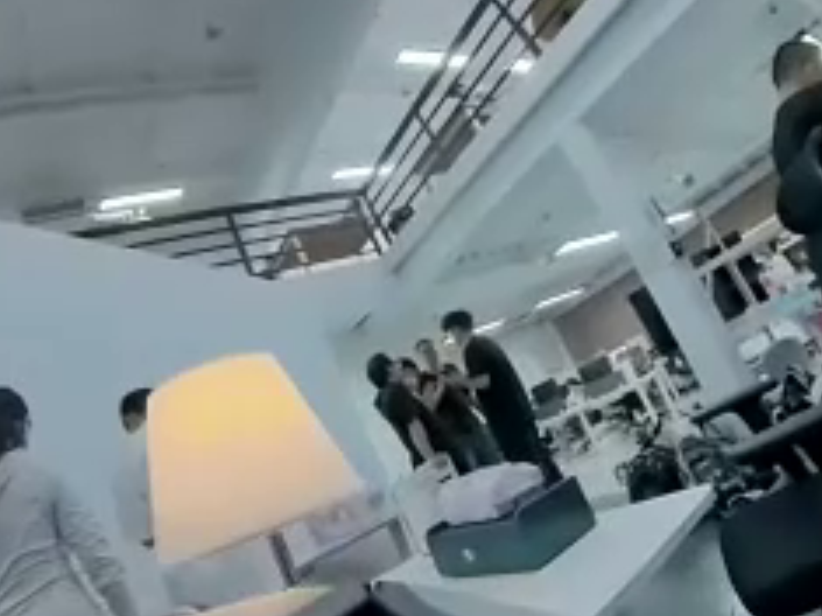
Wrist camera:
Would a 7 cm slot accommodate the shade at 246,460 widthwise?
Answer: No
distance from camera to the shade at 246,460?
Answer: About 42.3 cm
